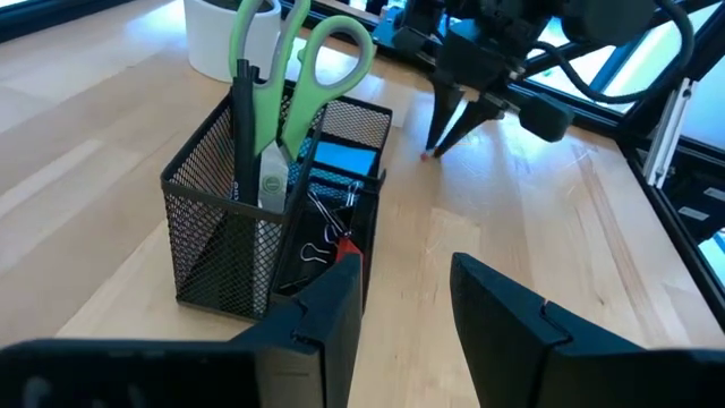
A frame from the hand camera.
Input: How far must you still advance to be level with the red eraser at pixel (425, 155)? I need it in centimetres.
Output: ~31.0 cm
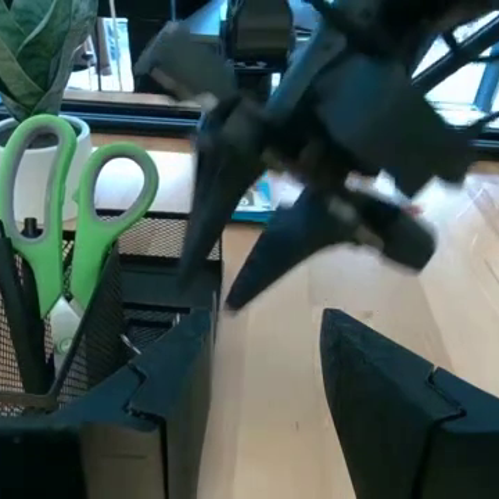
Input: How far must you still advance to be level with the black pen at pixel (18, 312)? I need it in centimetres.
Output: ~8.5 cm
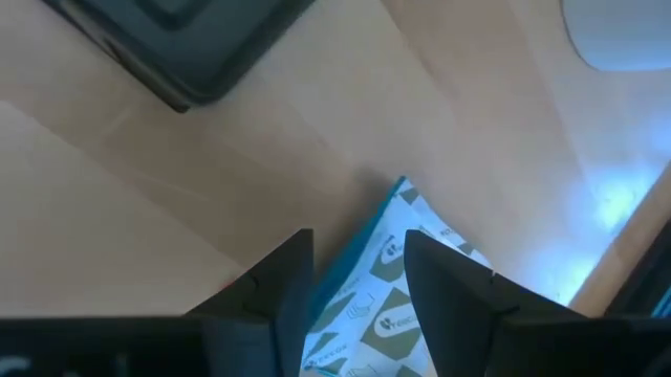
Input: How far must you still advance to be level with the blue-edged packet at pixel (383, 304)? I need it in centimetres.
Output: ~0.6 cm
